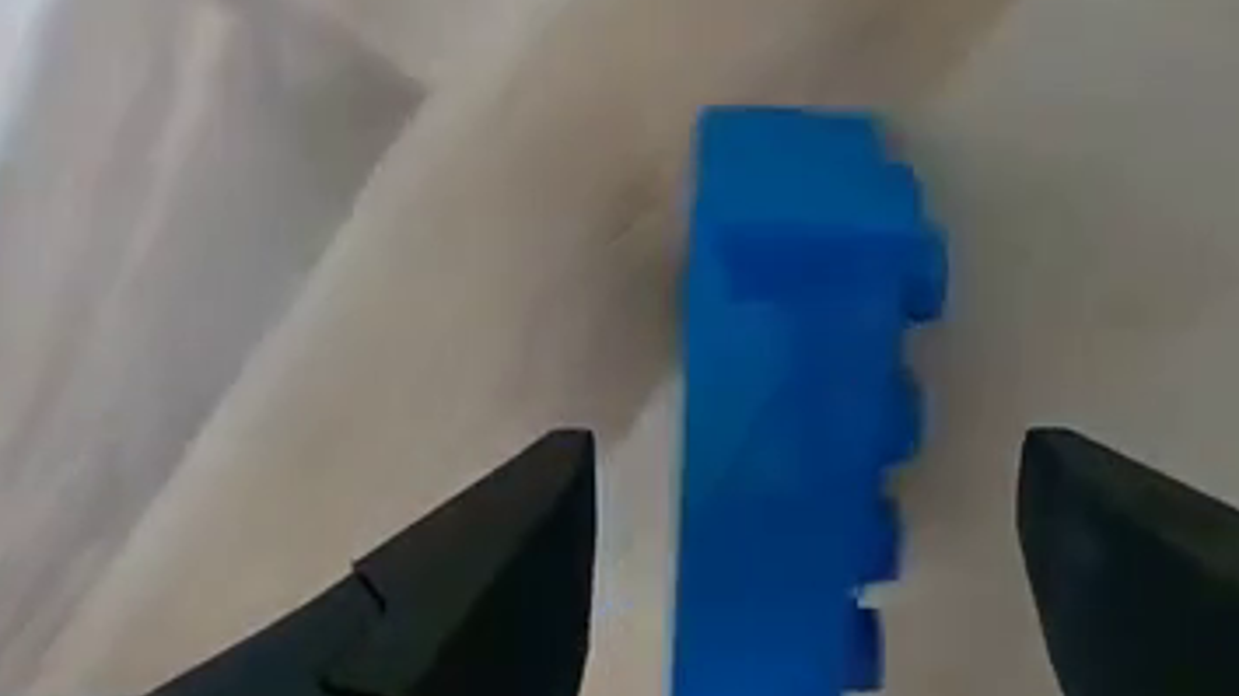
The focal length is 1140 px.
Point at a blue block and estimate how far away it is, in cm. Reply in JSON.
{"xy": [792, 428], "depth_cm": 10.4}
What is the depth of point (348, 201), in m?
0.13
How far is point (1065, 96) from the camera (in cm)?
12.3
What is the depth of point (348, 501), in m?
0.15
